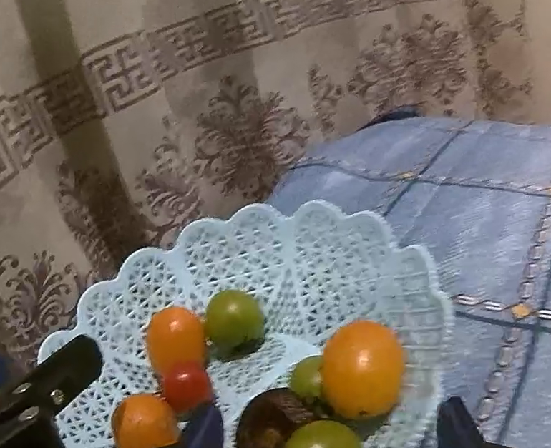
How far off is pixel <363, 98> from whoever took this picture (cm)?
=> ~57 cm
How far off is pixel <129, 144> from whoever took this picture (cm)?
=> ~30 cm
How far off is pixel <546, 137> from whoever took this picture (cm)?
=> ~38 cm
How far off is pixel <522, 217> from whoever took this picture (cm)?
=> ~27 cm
How far off is pixel <523, 162> from whoever took this picture (cm)?
=> ~33 cm
How far off is pixel <241, 331> from whoever took this picture (cm)?
=> ~24 cm
